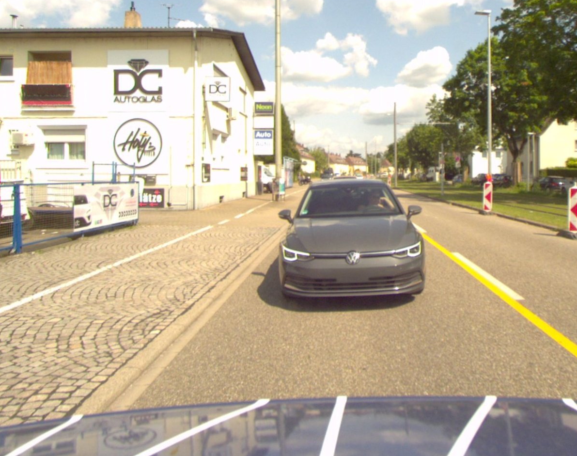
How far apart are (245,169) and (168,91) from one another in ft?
27.9

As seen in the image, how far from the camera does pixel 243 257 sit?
9.12 meters

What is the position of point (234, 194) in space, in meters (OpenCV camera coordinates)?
(-2.65, -1.82, 23.53)

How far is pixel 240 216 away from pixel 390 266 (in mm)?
12920

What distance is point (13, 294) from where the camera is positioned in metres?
6.60

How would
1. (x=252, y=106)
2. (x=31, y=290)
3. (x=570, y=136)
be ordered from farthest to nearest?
(x=570, y=136) → (x=252, y=106) → (x=31, y=290)

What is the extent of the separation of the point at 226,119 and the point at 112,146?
17.8ft

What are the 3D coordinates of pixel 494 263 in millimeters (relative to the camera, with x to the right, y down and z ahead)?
(3663, 633, 7474)

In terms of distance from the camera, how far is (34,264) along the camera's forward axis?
28.4ft

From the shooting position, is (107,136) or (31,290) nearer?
(31,290)

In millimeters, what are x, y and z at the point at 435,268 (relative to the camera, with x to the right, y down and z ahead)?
(2513, 673, 7289)

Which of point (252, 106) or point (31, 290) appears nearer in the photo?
point (31, 290)

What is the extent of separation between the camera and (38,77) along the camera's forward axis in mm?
18494

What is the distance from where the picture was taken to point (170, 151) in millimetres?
18408

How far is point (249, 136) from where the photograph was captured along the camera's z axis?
1058 inches

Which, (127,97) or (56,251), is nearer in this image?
(56,251)

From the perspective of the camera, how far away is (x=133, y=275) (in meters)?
7.65

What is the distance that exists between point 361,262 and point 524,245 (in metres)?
6.48

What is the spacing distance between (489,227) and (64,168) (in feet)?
54.1

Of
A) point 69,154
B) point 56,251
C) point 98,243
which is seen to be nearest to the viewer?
point 56,251

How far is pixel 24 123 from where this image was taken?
19041 millimetres

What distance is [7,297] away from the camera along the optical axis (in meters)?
6.47

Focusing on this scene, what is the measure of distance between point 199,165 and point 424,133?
58.7 meters
